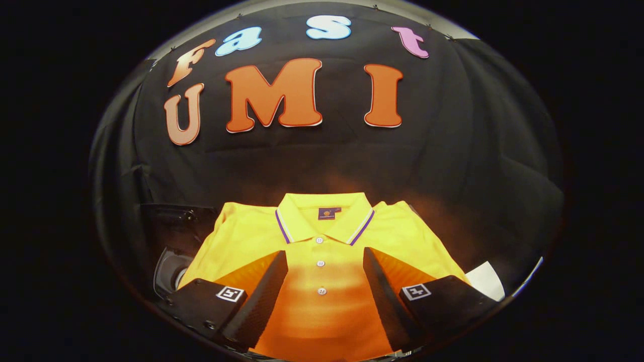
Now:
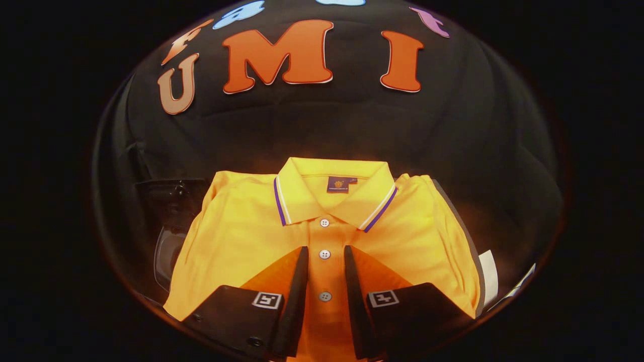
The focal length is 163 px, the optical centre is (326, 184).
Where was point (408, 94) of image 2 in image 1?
[390, 129]
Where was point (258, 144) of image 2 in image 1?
[258, 180]
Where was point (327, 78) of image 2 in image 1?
[318, 121]
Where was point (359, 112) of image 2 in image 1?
[347, 151]
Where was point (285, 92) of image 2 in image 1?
[281, 134]
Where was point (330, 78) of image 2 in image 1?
[320, 121]
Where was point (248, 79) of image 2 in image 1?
[249, 119]
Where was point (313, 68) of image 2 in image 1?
[305, 111]
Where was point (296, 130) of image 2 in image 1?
[291, 169]
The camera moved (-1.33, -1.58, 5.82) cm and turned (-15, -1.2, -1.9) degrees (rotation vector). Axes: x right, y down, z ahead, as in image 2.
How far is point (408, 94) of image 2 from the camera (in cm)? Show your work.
Same point in image 1: (390, 129)
Lens distortion: too large to triangulate
Depth ≈ 44.3 cm
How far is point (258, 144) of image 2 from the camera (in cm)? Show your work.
Same point in image 1: (258, 180)
Lens distortion: too large to triangulate
Depth ≈ 57.0 cm
